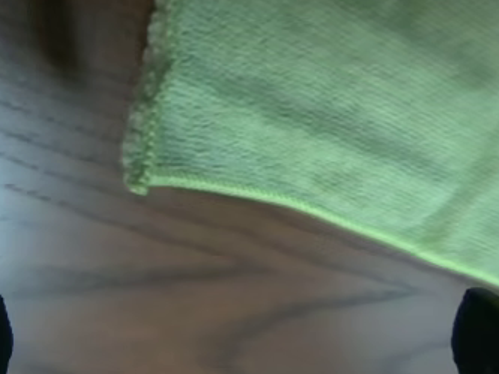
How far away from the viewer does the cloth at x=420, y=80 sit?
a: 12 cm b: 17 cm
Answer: b: 17 cm
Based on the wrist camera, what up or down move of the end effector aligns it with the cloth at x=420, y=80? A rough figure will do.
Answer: 2 cm up
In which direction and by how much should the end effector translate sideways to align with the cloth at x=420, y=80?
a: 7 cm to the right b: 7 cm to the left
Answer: a: 7 cm to the right
